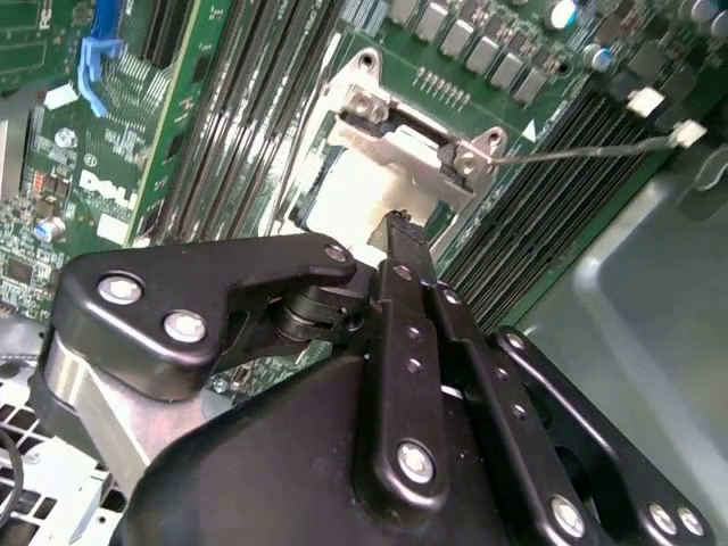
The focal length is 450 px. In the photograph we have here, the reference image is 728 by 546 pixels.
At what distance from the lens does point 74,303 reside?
0.067m

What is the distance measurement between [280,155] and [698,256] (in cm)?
15.5

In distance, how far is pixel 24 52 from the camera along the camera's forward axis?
0.125 metres

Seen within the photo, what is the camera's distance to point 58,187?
19.0 cm

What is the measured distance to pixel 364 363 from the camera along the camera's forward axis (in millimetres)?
89

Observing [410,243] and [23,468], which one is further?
[23,468]

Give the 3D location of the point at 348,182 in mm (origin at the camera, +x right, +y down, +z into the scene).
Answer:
(-5, -34, 176)

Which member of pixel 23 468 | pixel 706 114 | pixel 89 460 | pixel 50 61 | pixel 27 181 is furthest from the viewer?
pixel 89 460

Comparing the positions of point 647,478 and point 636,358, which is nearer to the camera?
point 647,478

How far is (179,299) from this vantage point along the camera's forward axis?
2.99 inches

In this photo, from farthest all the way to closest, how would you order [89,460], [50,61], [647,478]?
[89,460] > [50,61] > [647,478]

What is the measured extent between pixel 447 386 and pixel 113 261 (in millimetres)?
73

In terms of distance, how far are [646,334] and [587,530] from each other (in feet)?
0.364

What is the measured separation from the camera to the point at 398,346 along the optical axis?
0.088 meters

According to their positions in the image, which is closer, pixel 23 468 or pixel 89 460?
pixel 23 468

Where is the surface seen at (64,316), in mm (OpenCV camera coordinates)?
(-46, 7, 68)

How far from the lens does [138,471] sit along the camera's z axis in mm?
64

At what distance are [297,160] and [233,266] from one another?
0.097 metres

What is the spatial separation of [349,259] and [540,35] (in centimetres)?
10.7

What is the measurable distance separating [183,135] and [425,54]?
0.305 ft

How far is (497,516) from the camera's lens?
0.072m

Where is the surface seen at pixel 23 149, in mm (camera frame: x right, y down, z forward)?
(-138, -49, 181)

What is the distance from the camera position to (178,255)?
86mm
